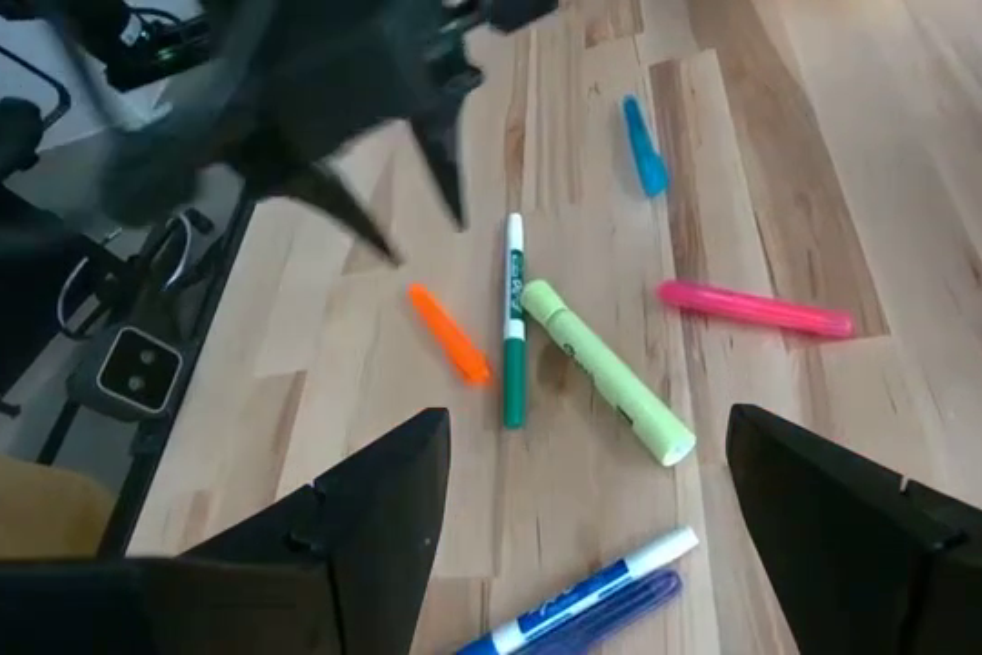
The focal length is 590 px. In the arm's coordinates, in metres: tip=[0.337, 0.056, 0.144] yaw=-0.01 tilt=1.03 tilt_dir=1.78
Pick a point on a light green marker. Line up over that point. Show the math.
Light green marker: at (668, 439)
Where the gripper would land: (706, 597)
Offset right in the image ≈ -0.005 m
Offset up in the image ≈ 0.058 m
Image right, in the arm's axes = (cos(yaw), sin(yaw)) = (cos(-0.01), sin(-0.01)) = (1.000, -0.010)
Image up, in the arm's axes = (-sin(yaw), cos(yaw)) = (0.010, 1.000)
Move = offset right × image right + offset up × image up = -0.005 × (1.000, -0.010) + 0.058 × (0.010, 1.000) = (-0.004, 0.058) m
Target = tip + move = (0.337, 0.056) + (-0.004, 0.058) = (0.333, 0.114) m
Length of the move = √((-0.004)² + 0.058²) = 0.058 m
Already lined up (within 0.02 m)? 0.058 ≥ 0.02, so no
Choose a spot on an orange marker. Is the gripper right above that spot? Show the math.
Orange marker: at (470, 362)
Where the gripper would land: (706, 597)
Offset right in the image ≈ -0.102 m
Offset up in the image ≈ 0.119 m
Image right, in the arm's axes = (cos(yaw), sin(yaw)) = (cos(-0.01), sin(-0.01)) = (1.000, -0.010)
Image up, in the arm's axes = (-sin(yaw), cos(yaw)) = (0.010, 1.000)
Move = offset right × image right + offset up × image up = -0.102 × (1.000, -0.010) + 0.119 × (0.010, 1.000) = (-0.101, 0.120) m
Target = tip + move = (0.337, 0.056) + (-0.101, 0.120) = (0.236, 0.176) m
Length of the move = √((-0.101)² + 0.120²) = 0.157 m
Lined up (within 0.02 m)? 0.157 ≥ 0.02, so no
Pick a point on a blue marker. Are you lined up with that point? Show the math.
Blue marker: at (648, 161)
Where the gripper would land: (706, 597)
Offset right in the image ≈ 0.007 m, after correcting for the viewing angle (in raw pixels, the point is left of the landing spot)
Offset up in the image ≈ 0.233 m
Image right, in the arm's axes = (cos(yaw), sin(yaw)) = (cos(-0.01), sin(-0.01)) = (1.000, -0.010)
Image up, in the arm's axes = (-sin(yaw), cos(yaw)) = (0.010, 1.000)
Move = offset right × image right + offset up × image up = 0.007 × (1.000, -0.010) + 0.233 × (0.010, 1.000) = (0.009, 0.233) m
Target = tip + move = (0.337, 0.056) + (0.009, 0.233) = (0.346, 0.289) m
Length of the move = √(0.009² + 0.233²) = 0.233 m
Lined up (within 0.02 m)? 0.233 ≥ 0.02, so no
